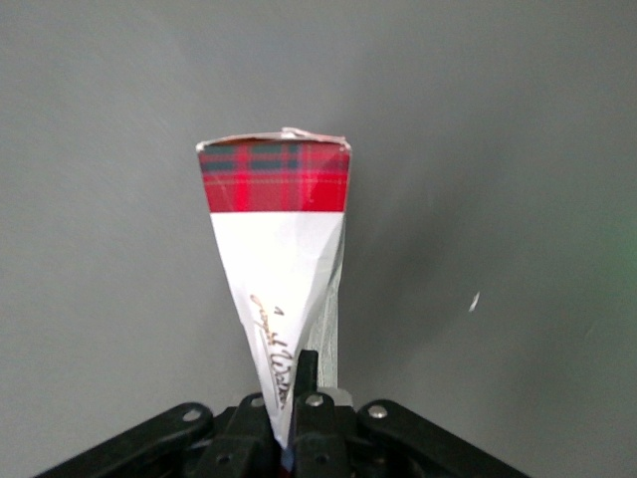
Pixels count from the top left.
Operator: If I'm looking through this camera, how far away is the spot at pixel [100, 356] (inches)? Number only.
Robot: 10.2
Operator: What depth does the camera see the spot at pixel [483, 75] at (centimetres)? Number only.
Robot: 26.4
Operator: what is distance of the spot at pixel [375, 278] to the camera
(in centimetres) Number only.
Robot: 28.1
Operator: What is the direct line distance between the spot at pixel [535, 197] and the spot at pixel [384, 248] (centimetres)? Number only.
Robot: 12.3
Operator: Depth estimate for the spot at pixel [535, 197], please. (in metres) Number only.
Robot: 0.290
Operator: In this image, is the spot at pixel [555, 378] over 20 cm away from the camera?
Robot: yes
